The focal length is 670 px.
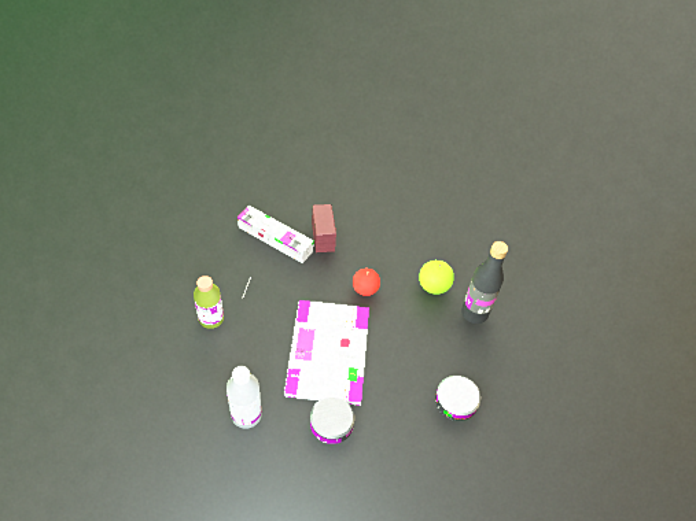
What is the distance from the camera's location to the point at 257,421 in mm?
1293

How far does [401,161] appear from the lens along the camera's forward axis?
1761 mm

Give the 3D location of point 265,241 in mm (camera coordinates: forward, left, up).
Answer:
(1567, 194, 44)

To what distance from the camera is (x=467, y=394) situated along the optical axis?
132.9cm

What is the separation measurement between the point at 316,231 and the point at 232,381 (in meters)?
0.449

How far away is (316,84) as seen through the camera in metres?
1.933

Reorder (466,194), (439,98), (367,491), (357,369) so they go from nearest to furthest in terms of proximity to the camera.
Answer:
1. (367,491)
2. (357,369)
3. (466,194)
4. (439,98)

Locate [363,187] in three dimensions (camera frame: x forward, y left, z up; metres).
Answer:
(1.696, -0.038, 0.186)

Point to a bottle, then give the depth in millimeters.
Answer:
[485,285], 1360 millimeters

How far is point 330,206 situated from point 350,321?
289 mm

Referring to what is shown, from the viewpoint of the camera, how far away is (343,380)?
1.354m

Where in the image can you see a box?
(275,233)

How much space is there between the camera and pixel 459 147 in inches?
71.06

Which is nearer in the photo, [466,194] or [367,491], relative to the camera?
[367,491]

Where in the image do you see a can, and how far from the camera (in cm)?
(457, 398), 132.2 cm

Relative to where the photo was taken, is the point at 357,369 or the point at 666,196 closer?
the point at 357,369

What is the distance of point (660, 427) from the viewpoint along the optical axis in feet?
4.436

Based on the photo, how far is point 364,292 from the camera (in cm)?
146.6

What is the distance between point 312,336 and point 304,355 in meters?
0.049

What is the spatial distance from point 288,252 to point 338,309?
18.9 cm
